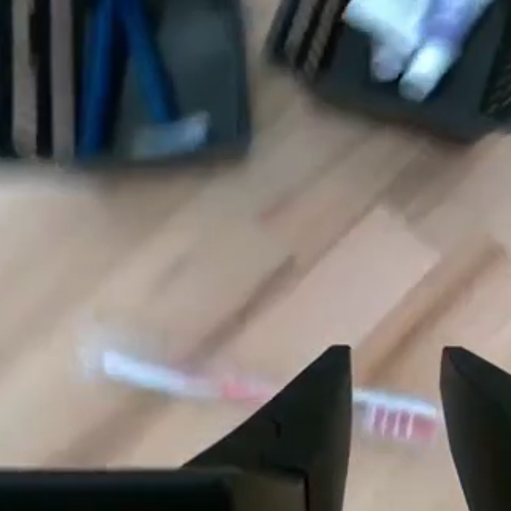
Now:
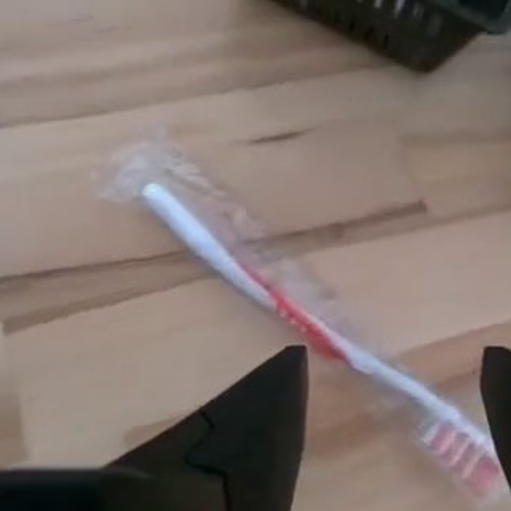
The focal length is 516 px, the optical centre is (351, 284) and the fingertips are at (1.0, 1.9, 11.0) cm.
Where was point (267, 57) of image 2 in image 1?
[134, 219]
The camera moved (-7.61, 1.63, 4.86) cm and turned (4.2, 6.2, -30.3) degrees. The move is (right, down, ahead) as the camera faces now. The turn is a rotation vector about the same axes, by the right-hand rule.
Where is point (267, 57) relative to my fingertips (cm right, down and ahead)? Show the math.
Match in image 1: (134, 219)
Lens distortion: small
With the camera's turn undone = (134, 219) rotated by (-4.2, -6.2, 30.3) degrees = (127, 135)
Shift in x = 127 − 267 = -140 px
Pixels from centre = 127 − 351 = -224 px
Depth = (focal length × move right − pixels from centre × move ahead) ÷ shift = (516 × (-7.61) − (-224) × 4.86) ÷ (-140) = (-3926.76 − (-1088.64)) ÷ (-140) = -2838.12 ÷ (-140) = 20.3 cm
Right of the camera = (x − centre x) × depth ÷ focal length = (267 − 351) × 20.3 ÷ 516 = -3.3 cm
Down from the camera = (y − centre y) × depth ÷ focal length = (57 − 284) × 20.3 ÷ 516 = -8.9 cm
From the fingertips = (right, down, depth) − fingertips = (-3.3, -8.9, 20.3) − (1.0, 1.9, 11.0) = (-4.3, -10.8, 9.3) cm
Between the fingers? no
